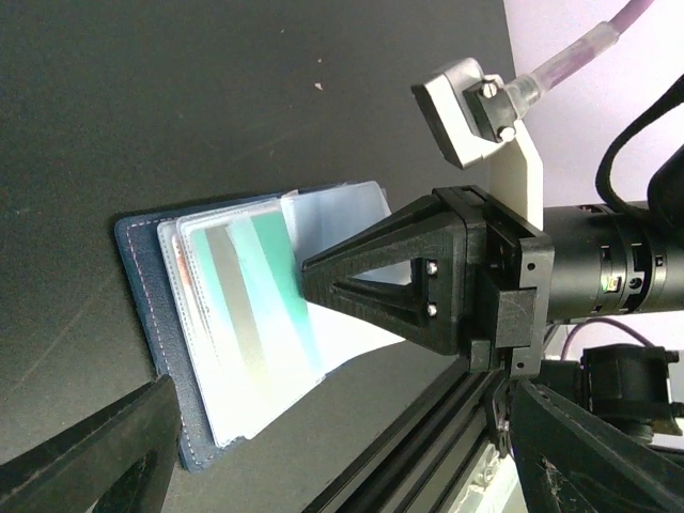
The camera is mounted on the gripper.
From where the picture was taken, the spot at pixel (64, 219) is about 141 mm away.
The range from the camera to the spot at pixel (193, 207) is 181 mm.
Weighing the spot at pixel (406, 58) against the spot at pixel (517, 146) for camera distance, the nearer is the spot at pixel (517, 146).
